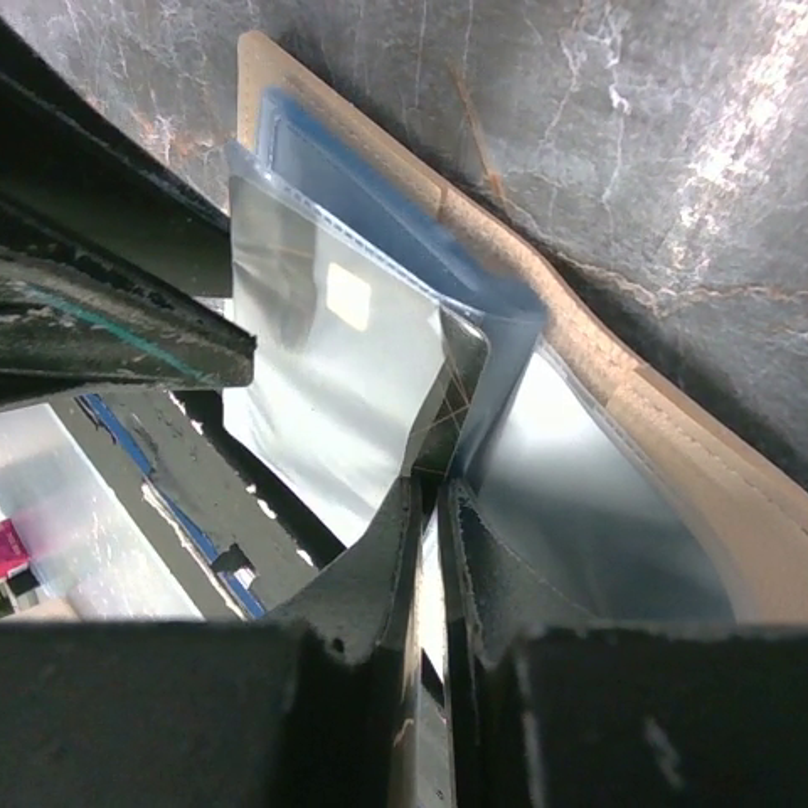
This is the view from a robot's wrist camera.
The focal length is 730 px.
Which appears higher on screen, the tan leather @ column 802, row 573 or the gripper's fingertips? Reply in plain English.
The gripper's fingertips are higher in the image.
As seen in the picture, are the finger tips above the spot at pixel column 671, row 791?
Yes.
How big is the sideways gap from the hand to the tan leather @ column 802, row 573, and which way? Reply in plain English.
Measured left/right from the fingertips, the tan leather @ column 802, row 573 sits 50 mm right.
